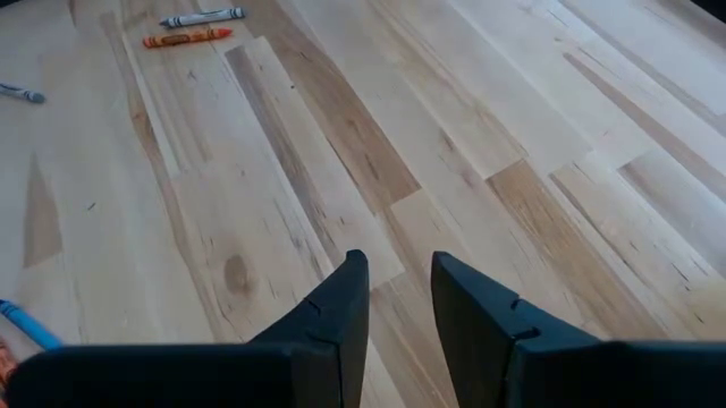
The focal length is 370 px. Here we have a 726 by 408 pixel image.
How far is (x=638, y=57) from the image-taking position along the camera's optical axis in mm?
322

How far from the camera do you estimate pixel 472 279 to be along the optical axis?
0.282ft

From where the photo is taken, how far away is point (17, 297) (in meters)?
0.274

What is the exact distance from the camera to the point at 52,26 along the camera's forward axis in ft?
1.317

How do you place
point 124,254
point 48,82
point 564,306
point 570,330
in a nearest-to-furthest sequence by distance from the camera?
1. point 570,330
2. point 564,306
3. point 124,254
4. point 48,82

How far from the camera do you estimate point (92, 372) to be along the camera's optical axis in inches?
1.36

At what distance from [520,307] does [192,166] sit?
1.002 feet

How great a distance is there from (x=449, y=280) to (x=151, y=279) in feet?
0.863

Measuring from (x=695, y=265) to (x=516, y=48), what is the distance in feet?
0.734

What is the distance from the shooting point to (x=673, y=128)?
0.290 metres

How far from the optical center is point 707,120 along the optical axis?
29.1cm

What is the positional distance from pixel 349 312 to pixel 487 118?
27.6 centimetres

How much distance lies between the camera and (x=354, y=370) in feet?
0.242

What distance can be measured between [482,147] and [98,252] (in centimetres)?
31.5

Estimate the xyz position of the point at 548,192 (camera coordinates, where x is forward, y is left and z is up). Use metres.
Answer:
(0.277, -0.134, 0.009)

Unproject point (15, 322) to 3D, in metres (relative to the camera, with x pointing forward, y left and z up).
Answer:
(0.263, 0.256, -0.085)

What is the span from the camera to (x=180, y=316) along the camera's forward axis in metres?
0.259

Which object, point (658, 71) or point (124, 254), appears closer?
point (124, 254)

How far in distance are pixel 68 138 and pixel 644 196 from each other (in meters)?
0.487

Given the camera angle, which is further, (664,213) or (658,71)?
(658,71)

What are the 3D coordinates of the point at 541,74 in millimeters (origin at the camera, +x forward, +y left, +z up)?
(323, -151, 114)

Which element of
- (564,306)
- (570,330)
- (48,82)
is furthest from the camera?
(48,82)
